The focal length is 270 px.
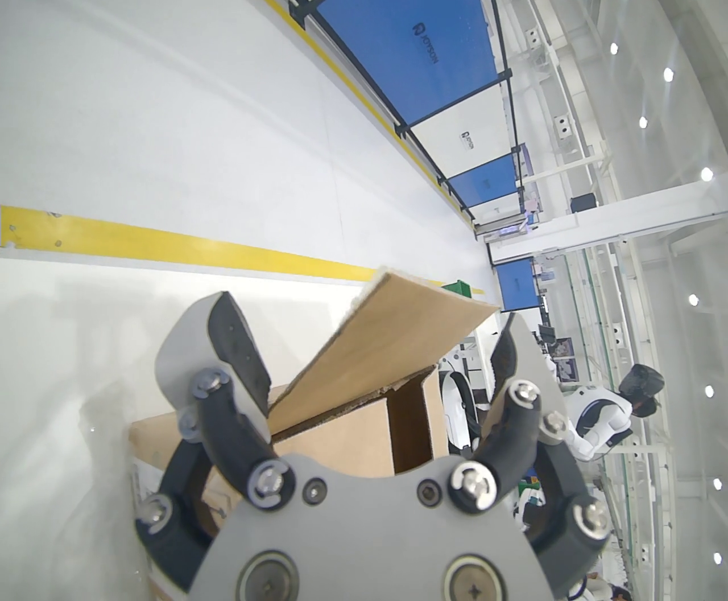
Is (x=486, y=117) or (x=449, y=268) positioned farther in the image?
(x=449, y=268)

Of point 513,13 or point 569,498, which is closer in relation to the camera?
point 569,498

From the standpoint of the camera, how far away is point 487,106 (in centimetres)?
256.8

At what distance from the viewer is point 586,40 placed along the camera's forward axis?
4504mm

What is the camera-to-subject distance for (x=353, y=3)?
160.2 cm

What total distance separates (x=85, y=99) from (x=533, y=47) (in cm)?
697.0

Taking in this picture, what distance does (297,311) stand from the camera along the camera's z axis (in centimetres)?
39.9

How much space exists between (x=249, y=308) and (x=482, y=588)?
1.105 feet

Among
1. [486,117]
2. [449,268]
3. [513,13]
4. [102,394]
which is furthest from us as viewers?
[513,13]

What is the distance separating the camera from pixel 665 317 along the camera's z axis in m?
4.720

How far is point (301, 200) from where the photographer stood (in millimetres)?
1414

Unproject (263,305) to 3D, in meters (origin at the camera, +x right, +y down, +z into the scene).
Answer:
(-0.141, 0.006, 0.349)

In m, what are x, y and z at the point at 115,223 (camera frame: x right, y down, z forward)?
(-0.719, -0.216, 0.721)

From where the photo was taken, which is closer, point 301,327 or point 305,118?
point 301,327

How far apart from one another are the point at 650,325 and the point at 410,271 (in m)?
5.614

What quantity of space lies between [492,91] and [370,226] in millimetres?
1808

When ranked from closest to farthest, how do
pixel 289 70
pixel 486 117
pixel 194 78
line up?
pixel 194 78
pixel 289 70
pixel 486 117

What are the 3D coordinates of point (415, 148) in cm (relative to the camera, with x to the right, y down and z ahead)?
(51.7, -181.3, 321.4)

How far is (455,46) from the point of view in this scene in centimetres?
193.7

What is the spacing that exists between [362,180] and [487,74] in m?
1.470

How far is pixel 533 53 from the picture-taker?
15.576ft

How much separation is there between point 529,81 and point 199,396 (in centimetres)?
719.1

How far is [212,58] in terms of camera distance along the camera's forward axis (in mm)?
1082
